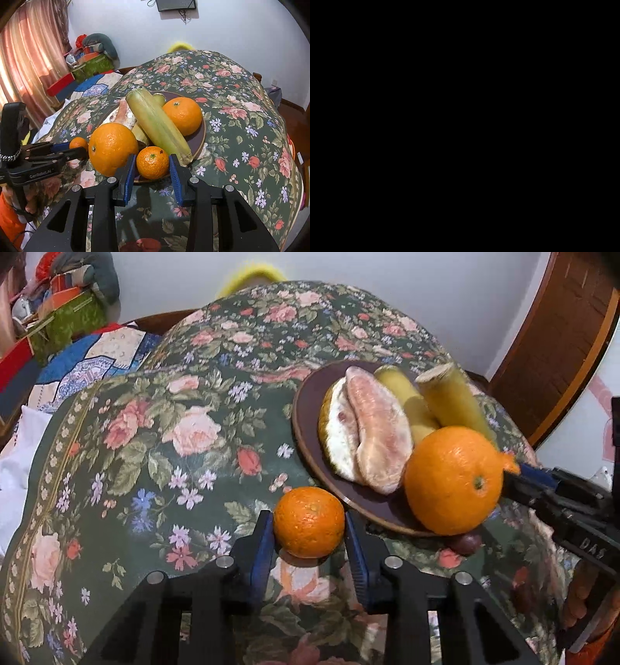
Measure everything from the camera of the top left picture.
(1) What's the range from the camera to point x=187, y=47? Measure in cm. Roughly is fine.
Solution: 107 centimeters
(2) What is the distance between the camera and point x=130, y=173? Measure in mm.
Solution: 90 millimeters
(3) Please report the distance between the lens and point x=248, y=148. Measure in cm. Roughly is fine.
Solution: 14 centimeters
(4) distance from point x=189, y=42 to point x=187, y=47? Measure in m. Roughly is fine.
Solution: 0.08 meters
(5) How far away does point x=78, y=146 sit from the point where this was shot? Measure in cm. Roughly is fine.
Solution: 18 centimeters
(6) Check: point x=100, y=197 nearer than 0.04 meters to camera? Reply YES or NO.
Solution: NO
